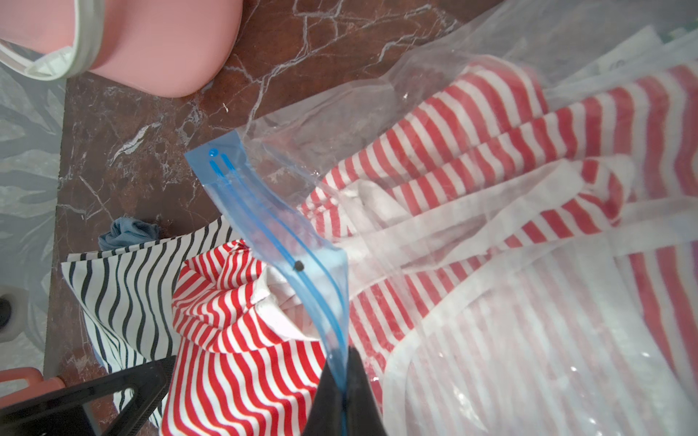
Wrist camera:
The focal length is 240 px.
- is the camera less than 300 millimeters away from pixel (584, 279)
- Yep
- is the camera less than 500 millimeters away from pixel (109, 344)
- Yep
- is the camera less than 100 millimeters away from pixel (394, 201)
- Nope
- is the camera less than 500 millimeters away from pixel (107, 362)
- Yep
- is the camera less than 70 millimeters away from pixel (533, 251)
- Nope
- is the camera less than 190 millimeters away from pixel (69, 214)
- Nope
